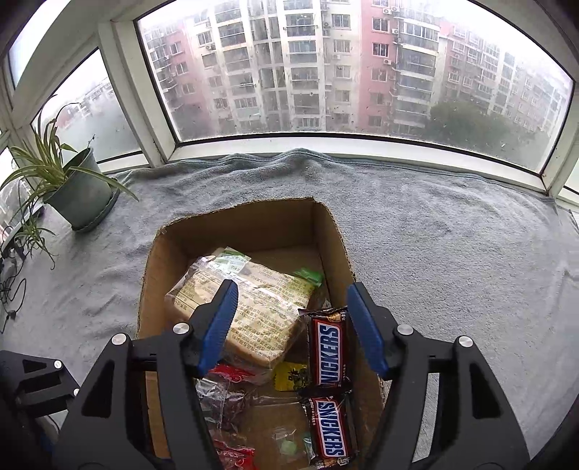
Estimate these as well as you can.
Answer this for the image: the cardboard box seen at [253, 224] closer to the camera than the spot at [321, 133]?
Yep.
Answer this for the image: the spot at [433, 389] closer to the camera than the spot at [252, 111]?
Yep.
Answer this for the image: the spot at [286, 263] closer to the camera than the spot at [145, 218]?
Yep.
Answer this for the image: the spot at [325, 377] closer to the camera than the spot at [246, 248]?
Yep.
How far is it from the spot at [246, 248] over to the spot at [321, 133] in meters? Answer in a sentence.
The distance from the spot at [246, 248] to the spot at [321, 133] is 0.234 meters.
